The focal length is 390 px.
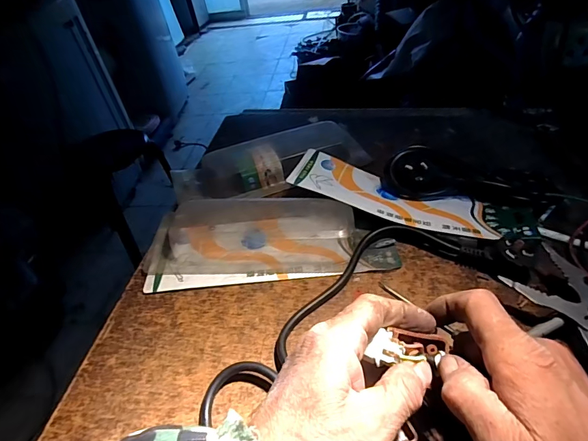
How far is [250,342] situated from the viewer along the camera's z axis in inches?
13.03

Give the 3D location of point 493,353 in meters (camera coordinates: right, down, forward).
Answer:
(0.107, 0.072, 0.211)

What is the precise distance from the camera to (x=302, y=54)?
2.753 m

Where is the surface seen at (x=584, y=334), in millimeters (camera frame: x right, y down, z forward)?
(215, 84, 289)

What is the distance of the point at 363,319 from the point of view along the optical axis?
0.231 meters

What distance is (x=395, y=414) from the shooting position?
202 mm

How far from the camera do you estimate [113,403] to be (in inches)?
11.86

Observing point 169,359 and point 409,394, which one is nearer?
point 409,394

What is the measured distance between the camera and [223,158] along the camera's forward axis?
0.474m

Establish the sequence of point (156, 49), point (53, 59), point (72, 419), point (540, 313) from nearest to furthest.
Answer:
point (72, 419), point (540, 313), point (53, 59), point (156, 49)

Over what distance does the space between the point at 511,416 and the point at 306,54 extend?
2.835m

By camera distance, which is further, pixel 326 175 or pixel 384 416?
pixel 326 175

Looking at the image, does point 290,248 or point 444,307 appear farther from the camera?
point 290,248

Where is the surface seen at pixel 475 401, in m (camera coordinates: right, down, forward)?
(0.093, 0.093, 0.200)

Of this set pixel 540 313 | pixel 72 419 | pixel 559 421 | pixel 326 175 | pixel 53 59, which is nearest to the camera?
pixel 559 421

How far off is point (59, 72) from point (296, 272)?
63.67 inches

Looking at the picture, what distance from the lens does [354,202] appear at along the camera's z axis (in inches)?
15.99

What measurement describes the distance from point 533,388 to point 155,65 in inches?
96.69

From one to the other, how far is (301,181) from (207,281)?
14.0 cm

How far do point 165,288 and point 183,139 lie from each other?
209.5cm

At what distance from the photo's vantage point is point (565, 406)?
0.620 feet

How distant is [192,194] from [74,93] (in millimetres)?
1462

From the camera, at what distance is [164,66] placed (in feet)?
7.697
